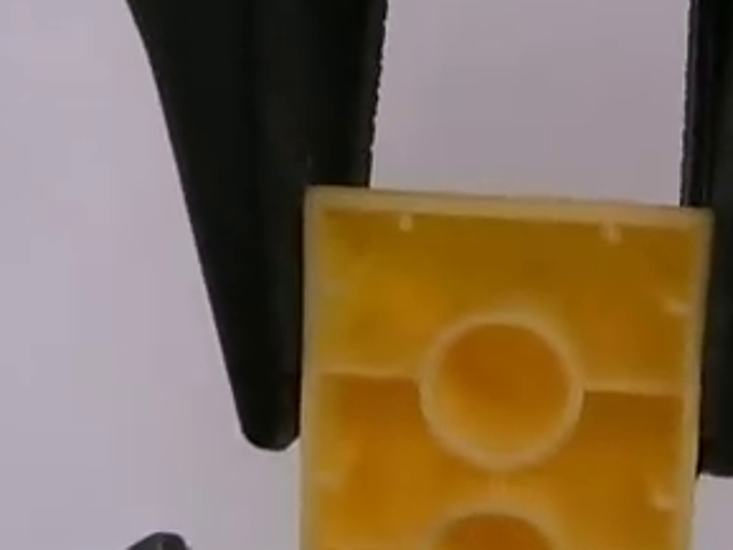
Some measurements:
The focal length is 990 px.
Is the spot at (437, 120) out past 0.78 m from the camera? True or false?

false

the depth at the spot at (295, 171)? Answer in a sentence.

The range from the camera to the spot at (295, 171) is 0.078 m.

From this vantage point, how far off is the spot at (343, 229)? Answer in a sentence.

The distance between the camera and the spot at (343, 229) comes out to 0.080 m.

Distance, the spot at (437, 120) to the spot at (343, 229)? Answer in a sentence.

The spot at (343, 229) lies at a distance from the spot at (437, 120) of about 0.290 m.

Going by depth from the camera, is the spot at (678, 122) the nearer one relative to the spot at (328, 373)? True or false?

false

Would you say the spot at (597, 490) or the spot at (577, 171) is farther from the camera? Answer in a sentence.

From the camera's viewpoint, the farther of the spot at (597, 490) and the spot at (577, 171) is the spot at (577, 171).

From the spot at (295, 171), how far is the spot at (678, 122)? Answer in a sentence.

Measured point to point, the spot at (295, 171) and the spot at (678, 122) are 0.296 m apart.

